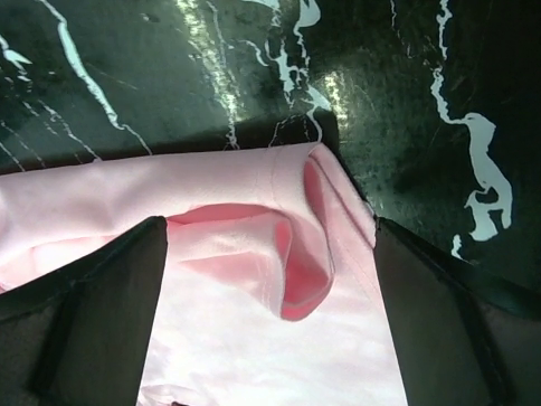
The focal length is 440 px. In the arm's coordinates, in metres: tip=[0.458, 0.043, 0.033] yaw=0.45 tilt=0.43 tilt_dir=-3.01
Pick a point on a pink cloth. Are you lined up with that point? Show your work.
Pink cloth: pixel (272, 338)
Spot straight below the gripper: (271, 219)
Gap right in the image ≈ -0.012 m
Gap up in the image ≈ -0.143 m
Image right, in the arm's axes = (cos(yaw), sin(yaw)) = (cos(0.45), sin(0.45)) = (0.900, 0.435)
Image up, in the arm's axes = (-sin(yaw), cos(yaw)) = (-0.435, 0.900)
Move = gap right × image right + gap up × image up = -0.012 × (0.900, 0.435) + (-0.143) × (-0.435, 0.900) = (0.051, -0.134) m
New position = tip + move = (0.458, 0.043) + (0.051, -0.134) = (0.509, -0.091) m
Distance to move = √(0.051² + (-0.134)²) = 0.143 m
Lined up (within 0.02 m)? 0.143 ≥ 0.02, so no
